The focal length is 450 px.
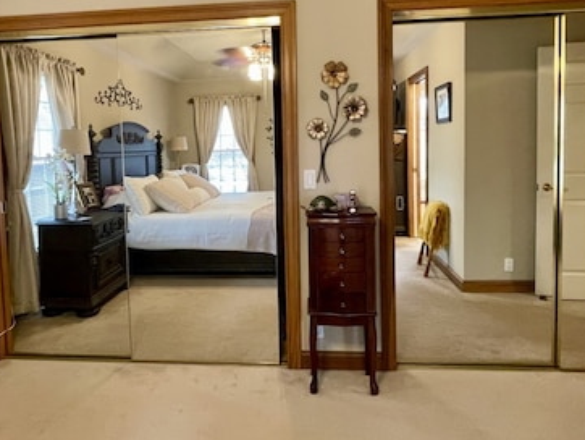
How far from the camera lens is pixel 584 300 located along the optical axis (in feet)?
12.1

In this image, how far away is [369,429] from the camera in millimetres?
2376

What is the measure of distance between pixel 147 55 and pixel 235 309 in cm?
188

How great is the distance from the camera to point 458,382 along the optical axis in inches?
111

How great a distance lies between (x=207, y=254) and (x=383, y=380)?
1425mm

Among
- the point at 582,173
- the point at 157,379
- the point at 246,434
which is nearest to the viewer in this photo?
the point at 246,434

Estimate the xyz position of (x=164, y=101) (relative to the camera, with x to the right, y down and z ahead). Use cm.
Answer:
(-90, -84, 304)

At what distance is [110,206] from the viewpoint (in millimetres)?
3374

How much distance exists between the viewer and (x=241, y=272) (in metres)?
3.22

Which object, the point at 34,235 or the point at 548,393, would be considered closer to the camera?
the point at 548,393

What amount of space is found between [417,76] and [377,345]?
281cm

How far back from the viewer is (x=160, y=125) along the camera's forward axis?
308 centimetres

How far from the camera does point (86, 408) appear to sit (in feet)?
8.34

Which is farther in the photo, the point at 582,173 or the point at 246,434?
the point at 582,173

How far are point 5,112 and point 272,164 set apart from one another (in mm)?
1923

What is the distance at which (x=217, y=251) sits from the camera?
10.7ft

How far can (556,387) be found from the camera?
2764 mm

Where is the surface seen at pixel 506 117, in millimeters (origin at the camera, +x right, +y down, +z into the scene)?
(1706, -840, 3637)

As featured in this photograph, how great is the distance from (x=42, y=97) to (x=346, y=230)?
2.37 metres

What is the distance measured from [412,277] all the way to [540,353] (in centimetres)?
132

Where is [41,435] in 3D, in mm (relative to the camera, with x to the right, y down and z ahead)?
(-1240, 1041, 2302)

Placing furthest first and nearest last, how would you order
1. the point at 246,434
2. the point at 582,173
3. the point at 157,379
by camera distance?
the point at 582,173 > the point at 157,379 > the point at 246,434

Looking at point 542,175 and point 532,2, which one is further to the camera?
point 542,175
